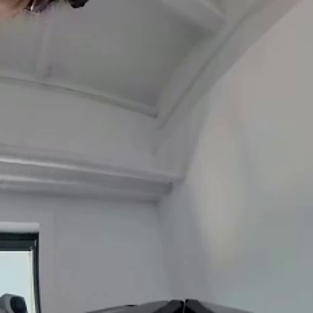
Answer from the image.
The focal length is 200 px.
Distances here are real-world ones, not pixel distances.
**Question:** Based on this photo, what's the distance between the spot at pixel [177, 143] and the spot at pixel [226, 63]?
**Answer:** approx. 0.77 m

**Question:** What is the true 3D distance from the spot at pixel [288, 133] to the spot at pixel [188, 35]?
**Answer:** approx. 1.55 m

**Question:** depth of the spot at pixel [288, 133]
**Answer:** approx. 0.92 m

